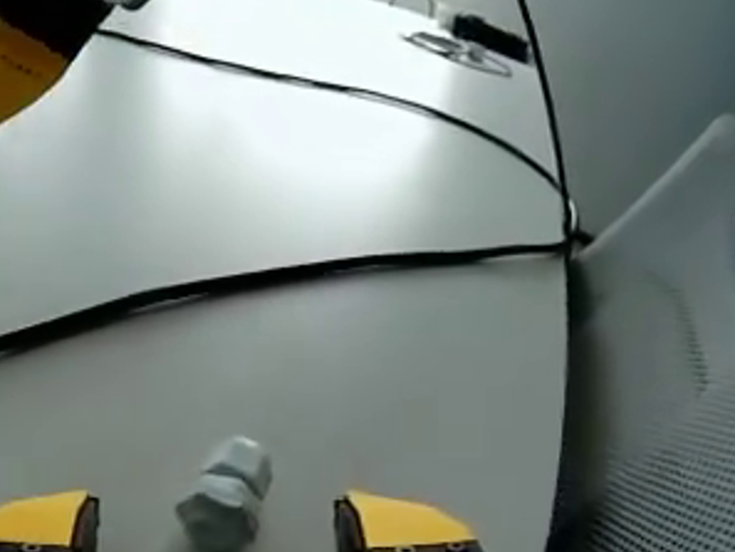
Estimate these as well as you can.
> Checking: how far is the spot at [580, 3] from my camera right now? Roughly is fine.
203 cm
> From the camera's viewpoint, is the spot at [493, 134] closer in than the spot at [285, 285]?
nope
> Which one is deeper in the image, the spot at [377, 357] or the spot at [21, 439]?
the spot at [377, 357]
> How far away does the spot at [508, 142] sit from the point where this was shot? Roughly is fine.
58 cm
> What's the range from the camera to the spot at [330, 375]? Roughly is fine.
20 cm
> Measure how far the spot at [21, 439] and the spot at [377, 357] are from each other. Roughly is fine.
14 cm
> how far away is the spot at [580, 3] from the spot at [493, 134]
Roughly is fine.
199 cm
